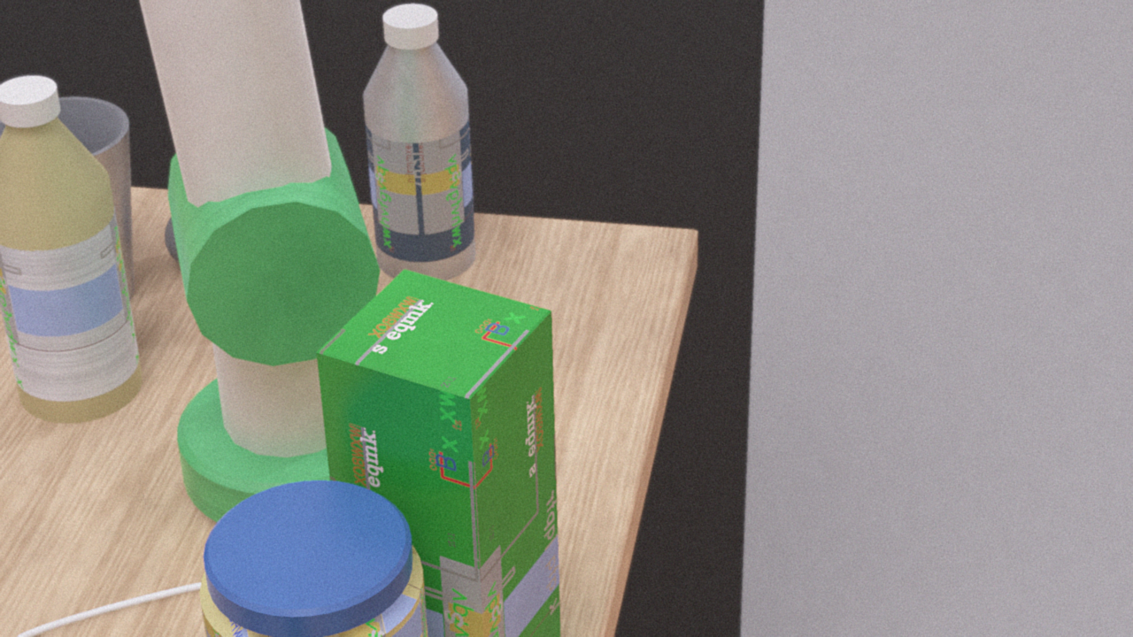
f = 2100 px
The estimated depth of the bottle at x=419, y=151 from the camera is 1182 mm.
The nearer to the camera, of pixel x=224, y=544 and pixel x=136, y=264, is pixel x=224, y=544.
Looking at pixel x=1130, y=230 and pixel x=116, y=122, the one further back is pixel x=1130, y=230.
Seen from the camera, pixel x=683, y=189 lies at a depth of 1621 mm.
Judging by eye, pixel x=302, y=579 is 790 mm from the camera.
